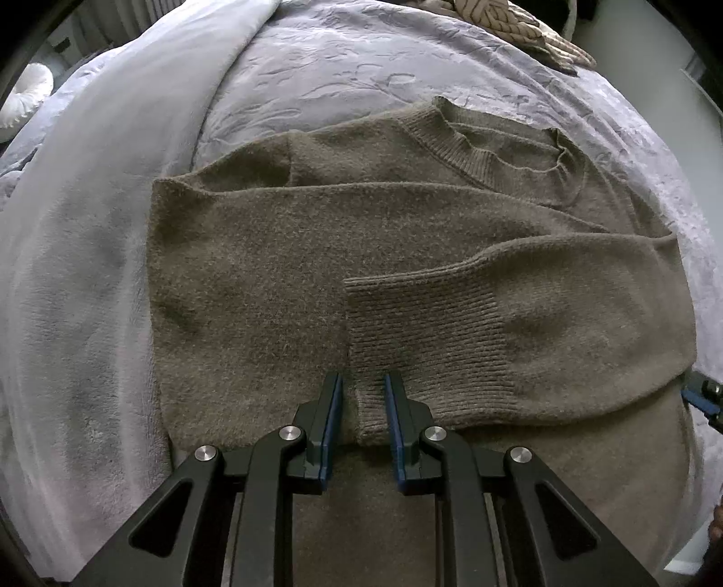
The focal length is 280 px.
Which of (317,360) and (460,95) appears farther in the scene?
(460,95)

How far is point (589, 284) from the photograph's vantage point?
0.136 metres

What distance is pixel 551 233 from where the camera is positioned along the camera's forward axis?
5.64 inches

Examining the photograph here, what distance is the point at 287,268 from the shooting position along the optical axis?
0.422ft

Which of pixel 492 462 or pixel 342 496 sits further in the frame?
pixel 342 496

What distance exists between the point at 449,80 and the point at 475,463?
0.954ft

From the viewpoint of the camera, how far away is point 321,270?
13.0cm

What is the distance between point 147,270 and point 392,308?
5.08 inches

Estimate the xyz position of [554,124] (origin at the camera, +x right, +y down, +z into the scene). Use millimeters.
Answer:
(195, -183, 185)

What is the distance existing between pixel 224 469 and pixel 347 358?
0.239 feet

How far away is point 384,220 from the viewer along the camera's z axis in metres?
0.139

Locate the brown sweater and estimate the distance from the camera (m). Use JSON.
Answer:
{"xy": [280, 252], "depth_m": 0.130}

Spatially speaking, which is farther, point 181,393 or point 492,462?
point 181,393

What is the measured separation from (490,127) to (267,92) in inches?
7.34

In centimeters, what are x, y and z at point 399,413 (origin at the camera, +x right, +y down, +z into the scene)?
(1.2, 3.6, 8.7)

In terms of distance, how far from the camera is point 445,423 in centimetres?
10.8

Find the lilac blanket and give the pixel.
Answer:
(339,59)

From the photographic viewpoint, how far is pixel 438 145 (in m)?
0.161

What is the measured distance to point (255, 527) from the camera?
0.042 metres
